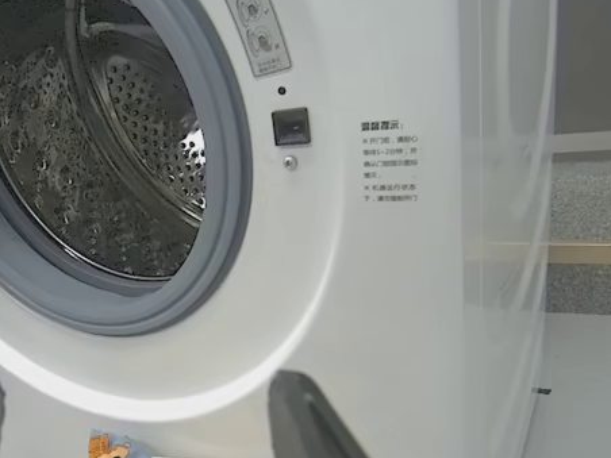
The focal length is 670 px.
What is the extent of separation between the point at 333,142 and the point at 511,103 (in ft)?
0.525

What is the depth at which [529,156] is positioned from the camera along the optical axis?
2.025 feet

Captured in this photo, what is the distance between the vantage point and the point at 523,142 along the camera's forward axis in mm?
581

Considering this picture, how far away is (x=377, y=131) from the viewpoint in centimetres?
38.9

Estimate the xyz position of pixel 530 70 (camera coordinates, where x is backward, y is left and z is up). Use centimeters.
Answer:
(-59.0, -16.9, 12.2)

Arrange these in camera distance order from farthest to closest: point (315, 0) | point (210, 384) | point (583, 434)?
point (583, 434) > point (210, 384) > point (315, 0)

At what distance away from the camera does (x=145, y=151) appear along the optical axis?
0.765 metres

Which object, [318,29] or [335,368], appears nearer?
[318,29]

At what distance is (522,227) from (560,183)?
617 millimetres

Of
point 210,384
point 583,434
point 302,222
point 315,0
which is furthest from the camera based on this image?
point 583,434

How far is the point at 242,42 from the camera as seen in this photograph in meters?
0.414

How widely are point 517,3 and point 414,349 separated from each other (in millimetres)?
250

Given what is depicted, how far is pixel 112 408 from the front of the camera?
0.582m

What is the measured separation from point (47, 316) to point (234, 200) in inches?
9.77

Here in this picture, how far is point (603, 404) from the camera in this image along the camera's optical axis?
2.890ft

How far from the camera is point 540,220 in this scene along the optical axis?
744 millimetres

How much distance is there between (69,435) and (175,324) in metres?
0.198

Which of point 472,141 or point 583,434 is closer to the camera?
point 472,141

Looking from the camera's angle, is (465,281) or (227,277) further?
(227,277)

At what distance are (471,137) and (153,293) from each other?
10.51 inches

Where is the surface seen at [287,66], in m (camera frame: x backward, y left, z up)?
(-0.410, 0.013, 0.095)

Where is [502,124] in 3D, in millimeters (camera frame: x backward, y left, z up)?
(-482, -122, 66)

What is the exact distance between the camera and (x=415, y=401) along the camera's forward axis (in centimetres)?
45.2
